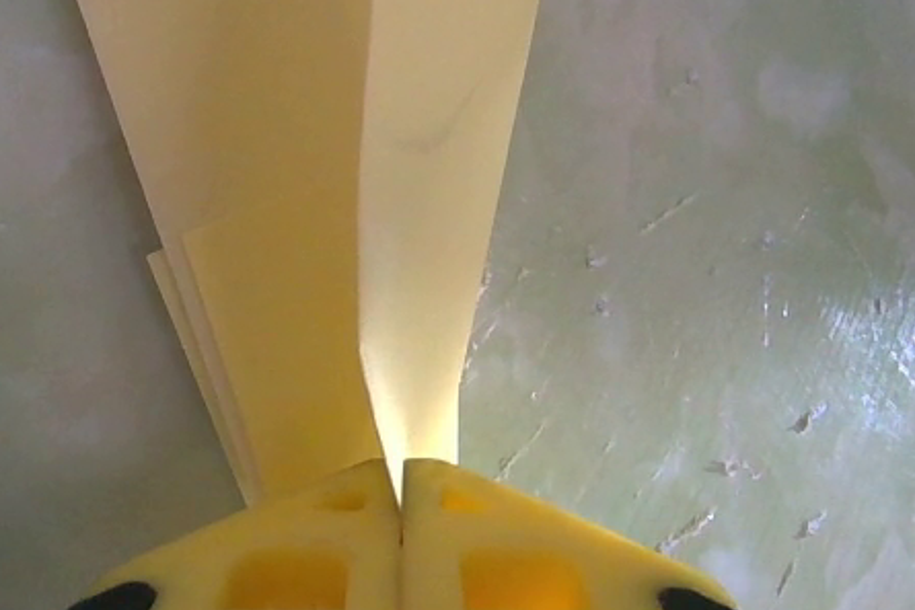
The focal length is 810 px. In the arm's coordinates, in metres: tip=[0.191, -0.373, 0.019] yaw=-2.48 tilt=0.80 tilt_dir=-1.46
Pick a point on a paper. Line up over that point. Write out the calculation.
Paper: at (290, 17)
Spot straight below the gripper: (388, 448)
Gap right in the picture ≈ -0.014 m
Gap up in the picture ≈ 0.052 m
Picture right, in the arm's axes = (cos(yaw), sin(yaw)) = (cos(-2.48), sin(-2.48)) = (-0.789, -0.614)
Picture up, in the arm's axes = (-sin(yaw), cos(yaw)) = (0.614, -0.789)
Move = gap right * picture right + gap up * picture up = -0.014 * (-0.789, -0.614) + 0.052 * (0.614, -0.789) = (0.043, -0.032) m
Goal = tip + move = (0.191, -0.373) + (0.043, -0.032) = (0.234, -0.405) m
Distance to move = sqrt(0.043^2 + (-0.032)^2) = 0.054 m
Lined up before moving (within 0.02 m)? 0.054 >= 0.02, so no
